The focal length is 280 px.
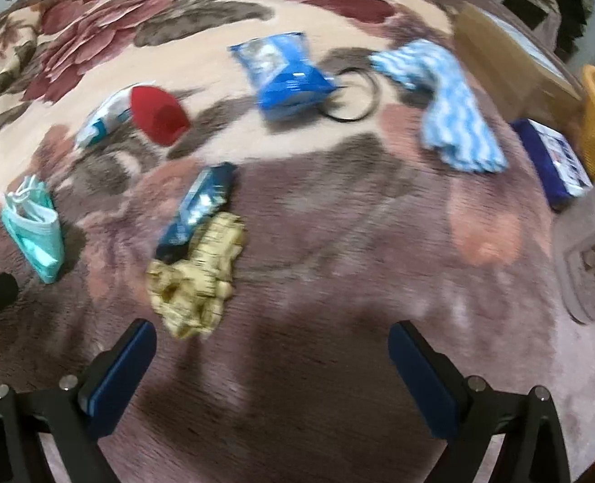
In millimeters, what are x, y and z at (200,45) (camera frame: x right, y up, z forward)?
(-111, 241, 264)

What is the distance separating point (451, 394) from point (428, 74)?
19.4cm

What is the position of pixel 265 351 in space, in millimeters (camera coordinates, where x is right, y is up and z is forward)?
(-16, -60, 143)

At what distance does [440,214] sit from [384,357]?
97 mm

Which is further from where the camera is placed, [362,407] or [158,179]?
[158,179]

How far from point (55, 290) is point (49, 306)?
15 millimetres

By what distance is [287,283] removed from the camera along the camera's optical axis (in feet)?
0.538

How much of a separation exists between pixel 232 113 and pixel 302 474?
0.253 meters

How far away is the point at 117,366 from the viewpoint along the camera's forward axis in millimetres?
68

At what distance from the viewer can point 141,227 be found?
0.182 metres

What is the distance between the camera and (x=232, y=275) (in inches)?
6.62

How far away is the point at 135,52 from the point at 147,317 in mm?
420

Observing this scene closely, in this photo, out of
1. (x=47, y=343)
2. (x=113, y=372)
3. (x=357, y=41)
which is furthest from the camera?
(x=357, y=41)

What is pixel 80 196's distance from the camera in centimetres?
18.3

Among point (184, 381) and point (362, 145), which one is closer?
point (184, 381)

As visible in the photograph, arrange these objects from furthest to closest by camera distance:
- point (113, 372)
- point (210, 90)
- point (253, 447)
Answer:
point (210, 90) > point (253, 447) > point (113, 372)

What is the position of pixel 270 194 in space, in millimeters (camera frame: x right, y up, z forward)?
(-18, 32, 184)

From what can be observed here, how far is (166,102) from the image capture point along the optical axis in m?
0.175

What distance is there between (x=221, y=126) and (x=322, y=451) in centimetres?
23.0

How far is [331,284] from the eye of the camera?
0.160 meters

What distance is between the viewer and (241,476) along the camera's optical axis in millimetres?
106

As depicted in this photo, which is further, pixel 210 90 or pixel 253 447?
pixel 210 90

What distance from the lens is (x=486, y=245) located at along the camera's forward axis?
154mm
